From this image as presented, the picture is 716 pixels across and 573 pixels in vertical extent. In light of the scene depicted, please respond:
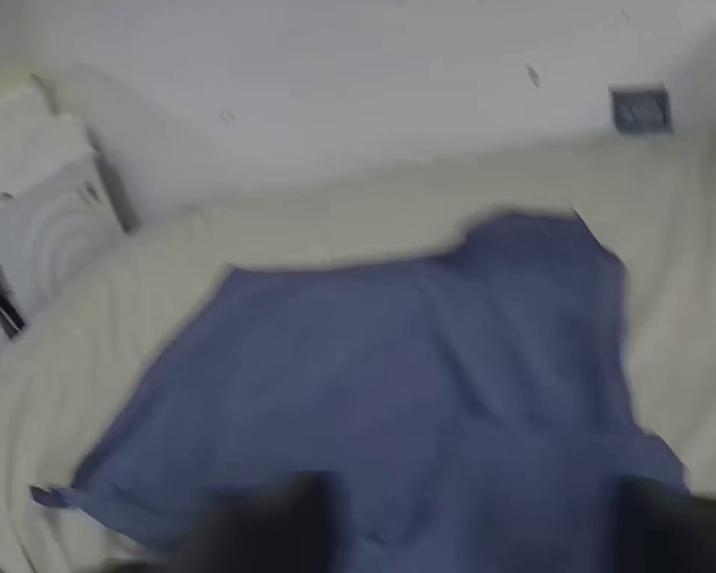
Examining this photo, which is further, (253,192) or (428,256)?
(253,192)

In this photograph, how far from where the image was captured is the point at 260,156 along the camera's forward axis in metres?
1.379

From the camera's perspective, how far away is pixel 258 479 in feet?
1.188

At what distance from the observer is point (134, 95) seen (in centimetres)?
138.8

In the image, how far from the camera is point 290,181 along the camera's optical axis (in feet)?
4.574

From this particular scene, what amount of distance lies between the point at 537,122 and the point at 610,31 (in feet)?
1.138

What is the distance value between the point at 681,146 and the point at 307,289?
0.834m

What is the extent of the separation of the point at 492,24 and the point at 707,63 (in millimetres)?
648

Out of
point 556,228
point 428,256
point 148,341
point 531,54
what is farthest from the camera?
point 531,54

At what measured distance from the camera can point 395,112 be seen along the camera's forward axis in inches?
46.39

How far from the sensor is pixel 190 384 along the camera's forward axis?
1.725 feet

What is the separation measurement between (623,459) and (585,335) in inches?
5.97

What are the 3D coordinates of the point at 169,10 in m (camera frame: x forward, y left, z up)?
(1.182, 0.709, 0.909)

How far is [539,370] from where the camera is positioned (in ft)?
1.148

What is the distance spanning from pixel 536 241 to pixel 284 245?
0.482m

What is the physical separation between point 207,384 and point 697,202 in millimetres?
748

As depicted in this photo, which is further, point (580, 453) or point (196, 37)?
point (196, 37)

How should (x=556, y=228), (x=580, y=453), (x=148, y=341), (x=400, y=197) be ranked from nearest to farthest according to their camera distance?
(x=580, y=453), (x=556, y=228), (x=148, y=341), (x=400, y=197)

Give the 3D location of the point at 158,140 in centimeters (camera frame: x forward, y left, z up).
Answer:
(145.8, 78.0, 53.0)

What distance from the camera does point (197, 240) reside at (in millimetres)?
1037

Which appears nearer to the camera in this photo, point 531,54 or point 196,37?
point 531,54

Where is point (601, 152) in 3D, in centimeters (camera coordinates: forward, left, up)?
(80.5, -53.3, 31.3)

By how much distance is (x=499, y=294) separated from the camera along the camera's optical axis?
0.474 m
